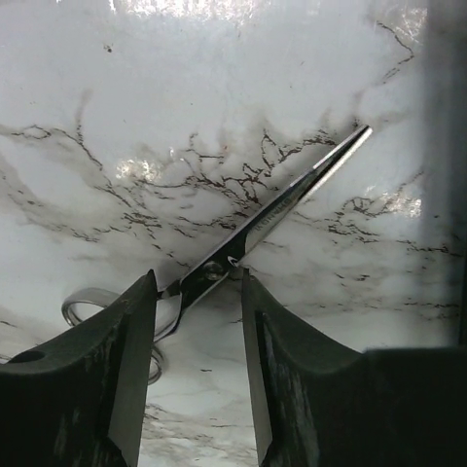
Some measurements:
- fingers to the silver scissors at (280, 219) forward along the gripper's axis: 0.01 m
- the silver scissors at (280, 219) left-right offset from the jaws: right 0.03 m
